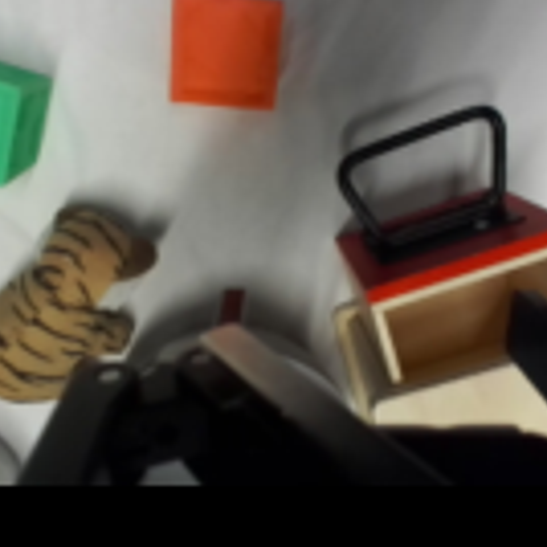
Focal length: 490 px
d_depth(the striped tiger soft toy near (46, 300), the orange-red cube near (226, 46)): 4.1 centimeters
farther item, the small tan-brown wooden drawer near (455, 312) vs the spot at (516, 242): the small tan-brown wooden drawer near (455, 312)
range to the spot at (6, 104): 24.9 centimeters
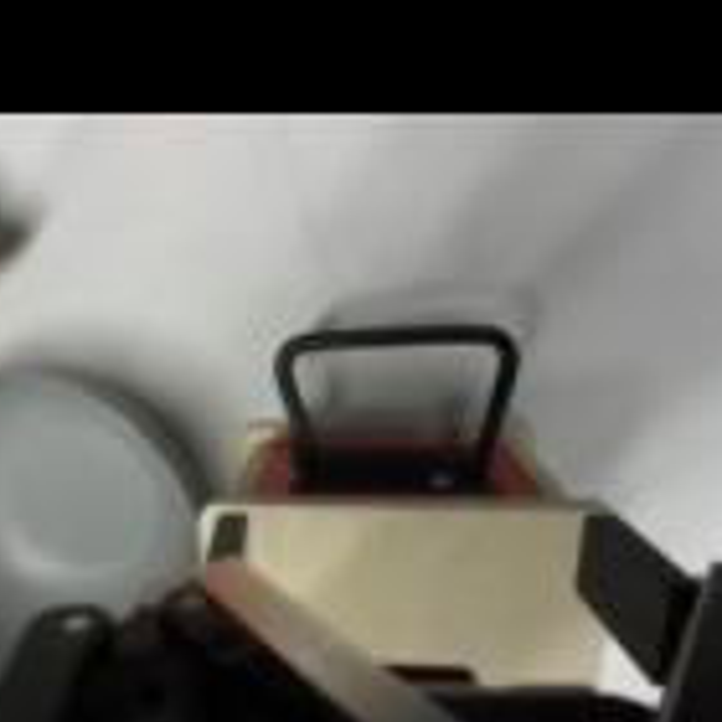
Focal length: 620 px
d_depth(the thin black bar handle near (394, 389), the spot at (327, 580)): 10.1 centimeters
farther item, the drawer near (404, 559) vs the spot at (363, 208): the spot at (363, 208)
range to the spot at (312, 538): 22.3 centimeters
